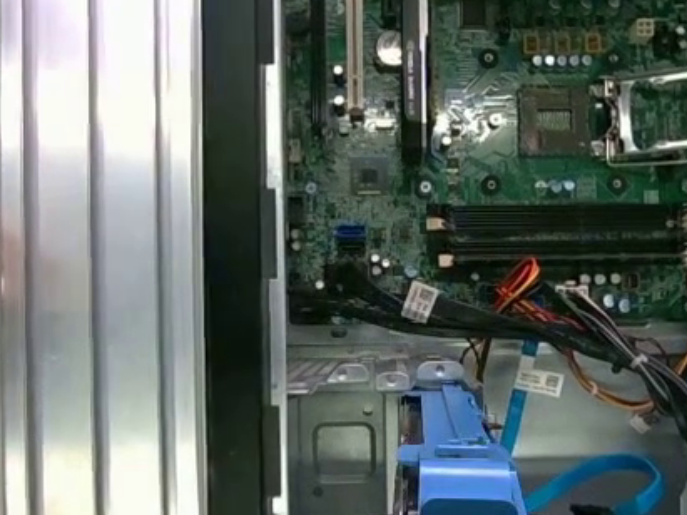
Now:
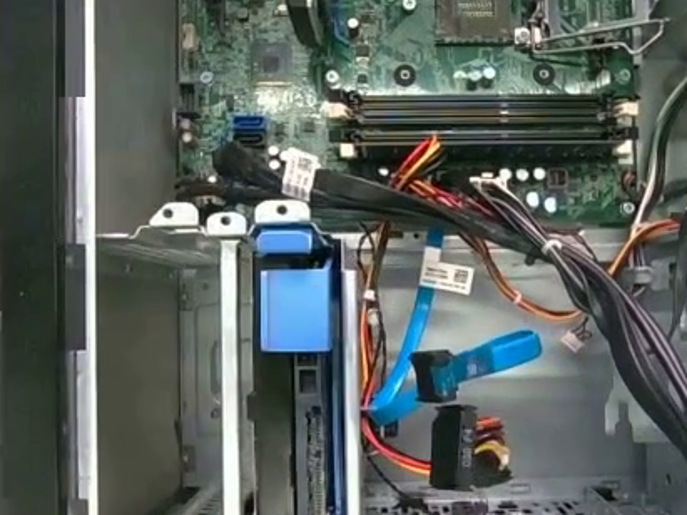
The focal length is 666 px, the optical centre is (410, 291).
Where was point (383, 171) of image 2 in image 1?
[475, 276]
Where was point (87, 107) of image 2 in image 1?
[278, 288]
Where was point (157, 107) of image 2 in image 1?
hidden
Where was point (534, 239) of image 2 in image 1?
[621, 353]
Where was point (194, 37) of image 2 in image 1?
[299, 151]
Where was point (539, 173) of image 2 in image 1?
[615, 277]
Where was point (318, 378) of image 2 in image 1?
hidden
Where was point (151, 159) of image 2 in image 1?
hidden
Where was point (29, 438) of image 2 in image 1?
out of view
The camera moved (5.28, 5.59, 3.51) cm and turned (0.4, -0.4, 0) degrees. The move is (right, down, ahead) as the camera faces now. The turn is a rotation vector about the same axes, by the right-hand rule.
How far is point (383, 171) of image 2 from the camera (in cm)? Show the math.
In image 1: (475, 276)
Lens distortion: small
With the camera's turn undone = (475, 276) rotated by (-0.4, 0.4, 0) degrees = (480, 281)
Disparity in y = 281 - 171 = 110 px
Pixels from centre = 281 - 291 = -10 px
Depth = (focal length × move down - pixels from centre × move ahead) / disparity = (666 × 5.59 - (-10) × 3.51) / 110 = (3722.94 - (-35.1)) / 110 = 3758.04 / 110 = 34.2 cm
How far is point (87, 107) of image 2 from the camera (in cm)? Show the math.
In image 1: (278, 288)
Lens distortion: small
With the camera's turn undone = (278, 288) rotated by (-0.4, 0.4, 0) degrees = (283, 293)
Disparity in x = 283 - 87 = 196 px
Pixels from centre = 283 - 410 = -127 px
Depth = (focal length × move right - pixels from centre × move ahead) / disparity = (666 × 5.28 - (-127) × 3.51) / 196 = (3516.48 - (-445.77)) / 196 = 3962.25 / 196 = 20.2 cm
